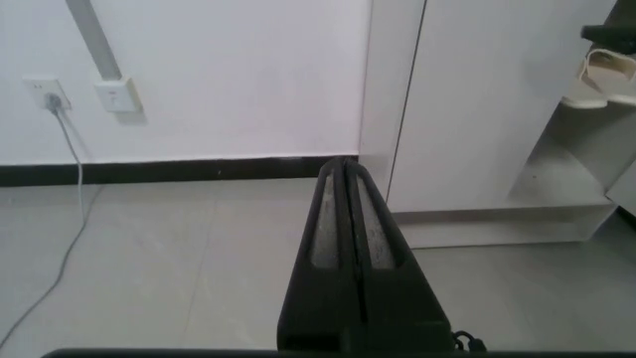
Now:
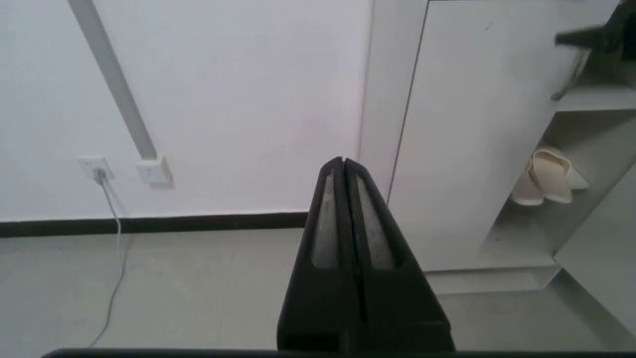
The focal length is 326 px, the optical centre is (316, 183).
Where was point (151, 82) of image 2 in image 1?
out of view
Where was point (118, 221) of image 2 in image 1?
[81, 167]
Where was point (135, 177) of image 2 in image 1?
[97, 107]
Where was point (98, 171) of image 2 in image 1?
[51, 97]
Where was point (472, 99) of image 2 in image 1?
out of view
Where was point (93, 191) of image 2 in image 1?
[48, 127]
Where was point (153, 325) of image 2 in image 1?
[114, 283]
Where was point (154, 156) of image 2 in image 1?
[118, 76]
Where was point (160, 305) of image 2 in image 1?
[124, 261]
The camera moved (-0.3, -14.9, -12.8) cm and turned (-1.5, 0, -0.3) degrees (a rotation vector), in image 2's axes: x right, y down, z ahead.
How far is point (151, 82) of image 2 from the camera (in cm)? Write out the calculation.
In image 1: out of view, so can't triangulate
Depth ~ 59.4 cm
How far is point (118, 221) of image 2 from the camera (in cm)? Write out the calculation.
In image 1: (81, 167)
Lens distortion: small
Corrected for the turn = (81, 167) rotated by (1.5, 0, 0.3) degrees = (81, 157)
Disparity in y = 157 - 221 = -64 px
Pixels from centre = 157 - 183 = -26 px
Depth = (focal length * move down - pixels from centre * move ahead) / disparity = (326 * (-14.9) - (-26) * (-12.8)) / (-64) = (-4857.4 - 332.8) / (-64) = -5190.2 / (-64) = 81.1 cm
